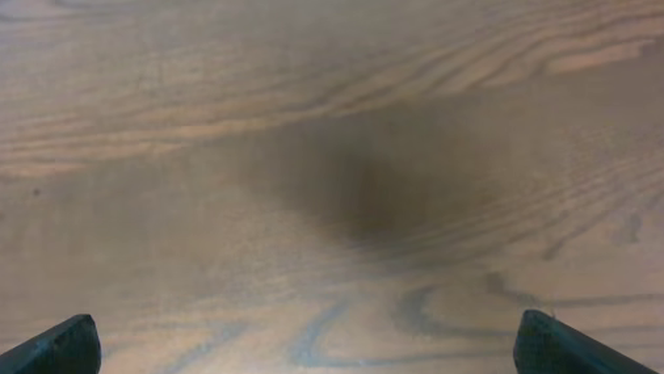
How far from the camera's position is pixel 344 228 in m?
0.381

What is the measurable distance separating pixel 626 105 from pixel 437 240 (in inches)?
9.23

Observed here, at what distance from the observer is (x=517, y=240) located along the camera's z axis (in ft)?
1.235

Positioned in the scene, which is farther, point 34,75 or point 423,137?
point 34,75

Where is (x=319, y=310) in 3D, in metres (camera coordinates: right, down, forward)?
(-0.011, 0.103, 0.354)

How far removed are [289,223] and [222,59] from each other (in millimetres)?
201

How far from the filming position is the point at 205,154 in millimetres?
410

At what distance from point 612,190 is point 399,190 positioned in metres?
0.187

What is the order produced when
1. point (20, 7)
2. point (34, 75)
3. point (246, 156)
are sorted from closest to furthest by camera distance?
point (246, 156), point (34, 75), point (20, 7)

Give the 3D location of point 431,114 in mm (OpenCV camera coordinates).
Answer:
(96, -71, 425)

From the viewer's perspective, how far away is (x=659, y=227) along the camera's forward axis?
380 mm

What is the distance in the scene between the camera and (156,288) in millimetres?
361

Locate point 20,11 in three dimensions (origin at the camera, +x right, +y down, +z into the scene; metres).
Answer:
(-0.375, -0.212, 0.486)

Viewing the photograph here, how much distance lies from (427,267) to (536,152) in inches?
6.04

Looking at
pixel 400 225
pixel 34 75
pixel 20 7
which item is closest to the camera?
pixel 400 225

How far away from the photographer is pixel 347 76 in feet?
1.454

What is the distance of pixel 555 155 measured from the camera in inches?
16.04

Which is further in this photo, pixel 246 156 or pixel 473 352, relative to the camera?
pixel 246 156

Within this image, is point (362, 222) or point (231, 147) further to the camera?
point (231, 147)

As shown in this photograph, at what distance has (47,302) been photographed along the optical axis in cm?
35.5

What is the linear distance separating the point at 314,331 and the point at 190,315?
0.345 feet

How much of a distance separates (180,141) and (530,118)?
0.342 meters

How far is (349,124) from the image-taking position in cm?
42.2
